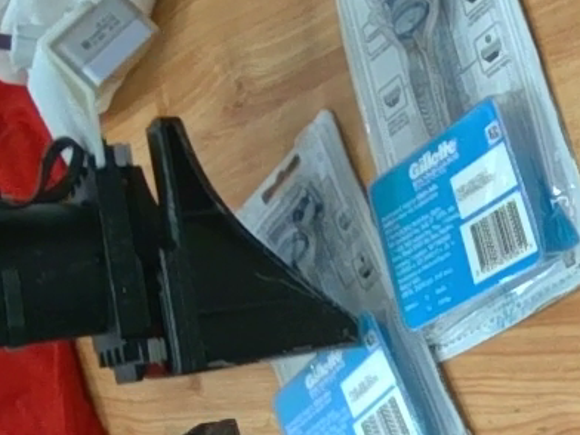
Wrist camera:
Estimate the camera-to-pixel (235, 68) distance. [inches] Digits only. 22
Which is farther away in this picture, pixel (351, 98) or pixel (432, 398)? pixel (351, 98)
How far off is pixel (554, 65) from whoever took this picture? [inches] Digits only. 14
